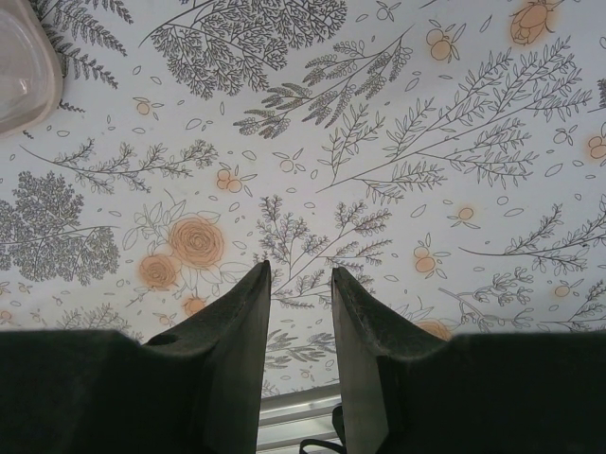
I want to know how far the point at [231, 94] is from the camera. I'd estimate 0.218m.
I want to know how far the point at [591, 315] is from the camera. I'd estimate 0.254m.
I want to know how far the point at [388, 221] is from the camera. I'd estimate 0.240m.
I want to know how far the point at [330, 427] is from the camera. I'd estimate 0.320m.
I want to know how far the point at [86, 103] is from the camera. I'd estimate 0.228m.
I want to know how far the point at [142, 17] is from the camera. I'd estimate 0.206m.
